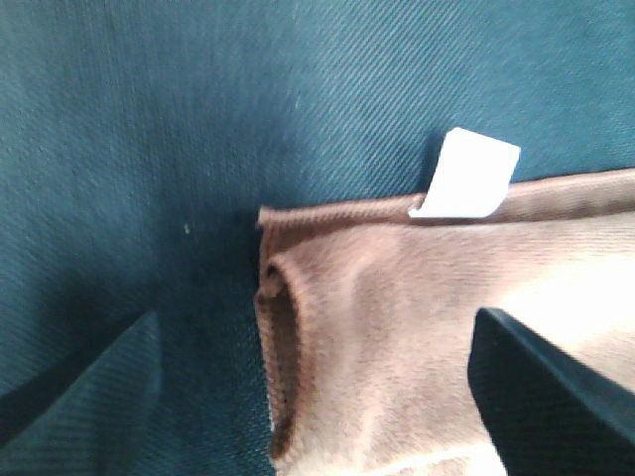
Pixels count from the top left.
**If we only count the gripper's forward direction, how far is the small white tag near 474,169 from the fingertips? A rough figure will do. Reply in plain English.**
Along the tool axis, the small white tag near 474,169 sits beyond the tool tip by 7 cm.

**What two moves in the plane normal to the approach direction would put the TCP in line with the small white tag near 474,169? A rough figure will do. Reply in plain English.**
Depth aside, aligning with the small white tag near 474,169 needs a move of 6 cm to the right and 3 cm up.

